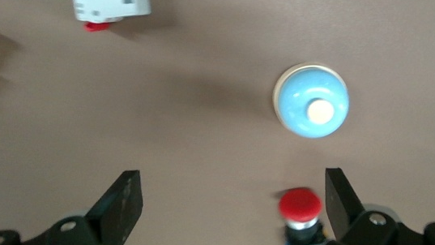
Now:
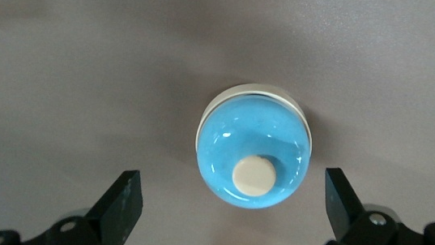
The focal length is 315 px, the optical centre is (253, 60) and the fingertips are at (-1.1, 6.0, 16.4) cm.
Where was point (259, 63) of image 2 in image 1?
[311, 49]
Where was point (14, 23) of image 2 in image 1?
[158, 32]
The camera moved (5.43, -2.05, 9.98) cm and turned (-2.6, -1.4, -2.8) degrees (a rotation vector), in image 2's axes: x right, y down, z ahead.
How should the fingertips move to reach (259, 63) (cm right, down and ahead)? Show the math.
Match in image 1: (311, 49)
Lens distortion: small
With the camera's turn undone = (311, 49) rotated by (2.6, 1.4, 2.8) degrees = (320, 38)
Parallax in x = 320 - 259 = 61 px
Pixels from centre = 320 - 253 = 67 px
Depth = (focal length * move right - pixels from centre * move ahead) / parallax = (315 * 5.43 - 67 * 9.98) / 61 = (1710.45 - 668.66) / 61 = 1041.79 / 61 = 17.1 cm
Right of the camera = (x - centre x) * depth / focal length = (259 - 253) * 17.1 / 315 = 0.3 cm
Down from the camera = (y - centre y) * depth / focal length = (63 - 60) * 17.1 / 315 = 0.2 cm
From the fingertips = (right, down, depth) - fingertips = (0.3, 0.2, 17.1) - (-1.1, 6.0, 16.4) = (1.4, -5.8, 0.7) cm
Between the fingers? no
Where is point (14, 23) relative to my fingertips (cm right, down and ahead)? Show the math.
Match in image 1: (158, 32)
Lens distortion: small
With the camera's turn undone = (158, 32) rotated by (2.6, 1.4, 2.8) degrees = (168, 13)
Parallax in x = 168 - 14 = 154 px
Pixels from centre = 168 - 253 = -85 px
Depth = (focal length * move right - pixels from centre * move ahead) / parallax = (315 * 5.43 - (-85) * 9.98) / 154 = (1710.45 - (-848.3)) / 154 = 2558.75 / 154 = 16.6 cm
Right of the camera ≈ -12.8 cm
Down from the camera ≈ -2.0 cm
From the fingertips = (right, down, depth) - fingertips = (-12.8, -2.0, 16.6) - (-1.1, 6.0, 16.4) = (-11.7, -8.0, 0.2) cm
Between the fingers? no
